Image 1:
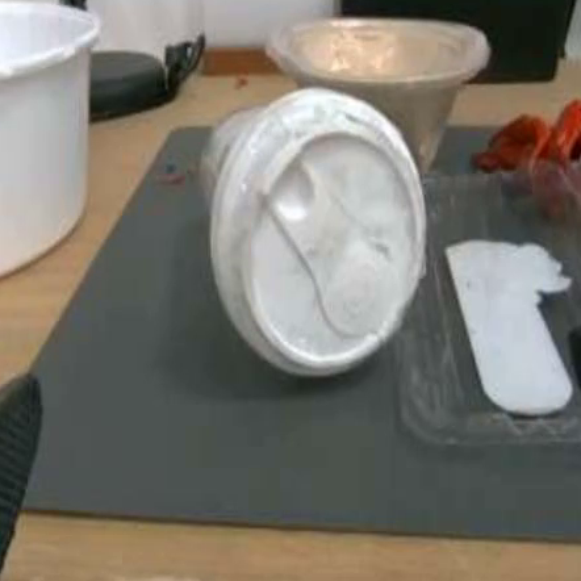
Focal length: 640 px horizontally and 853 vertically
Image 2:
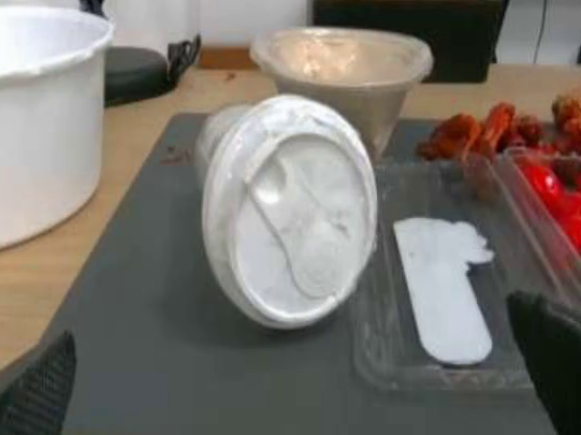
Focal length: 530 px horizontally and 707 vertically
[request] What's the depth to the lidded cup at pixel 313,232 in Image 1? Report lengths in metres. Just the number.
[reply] 0.24
